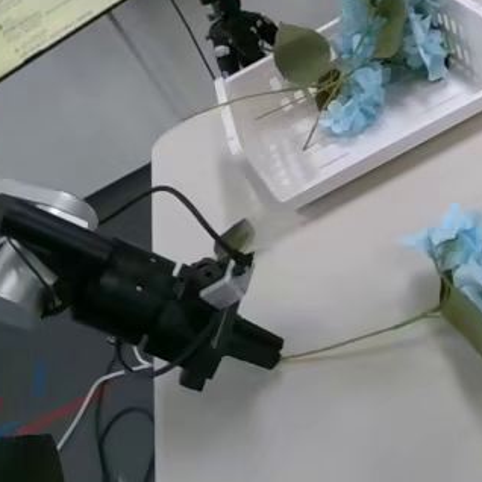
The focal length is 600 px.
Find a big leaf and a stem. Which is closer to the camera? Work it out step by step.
Big leaf: pixel (299, 55), depth ~ 92.9 cm
Stem: pixel (432, 314), depth ~ 57.4 cm
Comparison: 57.4 < 92.9
Closer: stem
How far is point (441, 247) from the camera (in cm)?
55.6
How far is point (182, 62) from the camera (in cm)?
248.8
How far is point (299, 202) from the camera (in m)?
0.758
